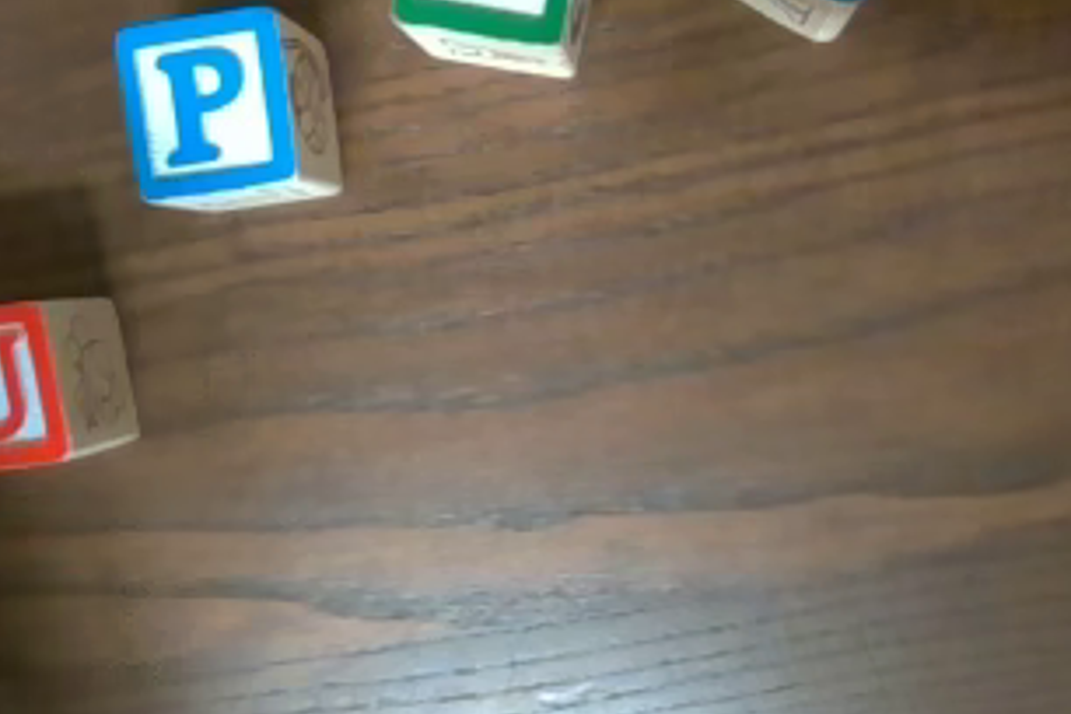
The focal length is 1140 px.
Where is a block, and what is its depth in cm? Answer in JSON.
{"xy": [225, 75], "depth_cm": 19.7}
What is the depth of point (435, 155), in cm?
22.4
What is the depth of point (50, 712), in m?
0.261
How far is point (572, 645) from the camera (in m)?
0.241
